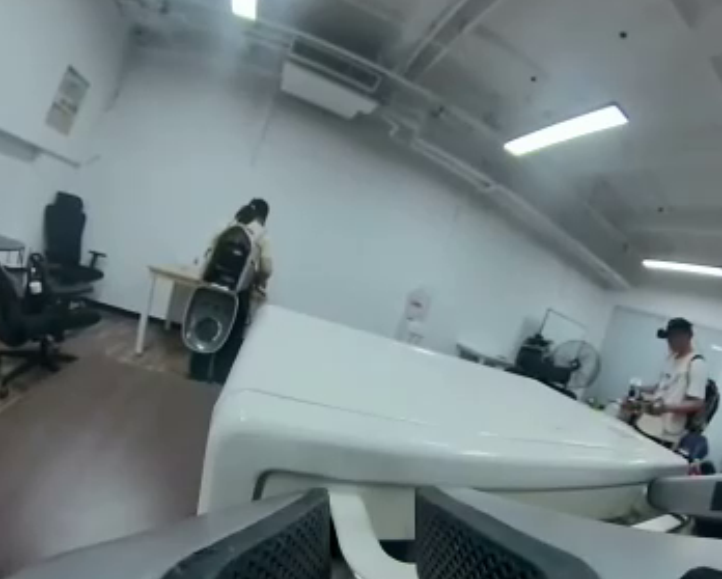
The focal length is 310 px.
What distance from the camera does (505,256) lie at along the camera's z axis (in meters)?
4.159

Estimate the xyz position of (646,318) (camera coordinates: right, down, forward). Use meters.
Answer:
(4.606, 0.320, 4.027)

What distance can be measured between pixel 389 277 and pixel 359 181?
116.1cm

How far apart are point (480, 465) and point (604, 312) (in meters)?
6.417

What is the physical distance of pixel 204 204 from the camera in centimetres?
316.0

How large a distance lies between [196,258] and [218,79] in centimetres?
197.3

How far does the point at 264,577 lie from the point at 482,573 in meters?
0.058

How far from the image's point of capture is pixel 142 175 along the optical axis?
2.936 metres

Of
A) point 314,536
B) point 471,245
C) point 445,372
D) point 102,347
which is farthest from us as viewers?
point 471,245

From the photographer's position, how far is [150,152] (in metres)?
2.934

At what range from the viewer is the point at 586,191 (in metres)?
3.738

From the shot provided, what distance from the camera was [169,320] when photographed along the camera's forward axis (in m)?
3.146

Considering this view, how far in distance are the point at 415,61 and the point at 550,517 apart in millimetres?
3699

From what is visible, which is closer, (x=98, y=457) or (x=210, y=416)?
(x=98, y=457)

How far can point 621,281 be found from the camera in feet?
14.288

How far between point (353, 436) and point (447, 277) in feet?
13.227

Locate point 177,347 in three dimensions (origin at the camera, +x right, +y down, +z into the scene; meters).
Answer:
(-1.762, 0.517, 2.738)

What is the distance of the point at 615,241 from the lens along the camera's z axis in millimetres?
4291

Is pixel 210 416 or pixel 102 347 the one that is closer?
pixel 210 416

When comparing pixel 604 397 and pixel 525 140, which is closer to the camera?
pixel 525 140

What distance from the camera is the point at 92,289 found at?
2.893 m

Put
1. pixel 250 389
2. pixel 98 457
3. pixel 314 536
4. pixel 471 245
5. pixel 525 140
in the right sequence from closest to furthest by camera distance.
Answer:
1. pixel 314 536
2. pixel 250 389
3. pixel 98 457
4. pixel 525 140
5. pixel 471 245

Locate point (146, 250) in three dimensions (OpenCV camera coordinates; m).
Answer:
(-2.286, -0.477, 3.034)
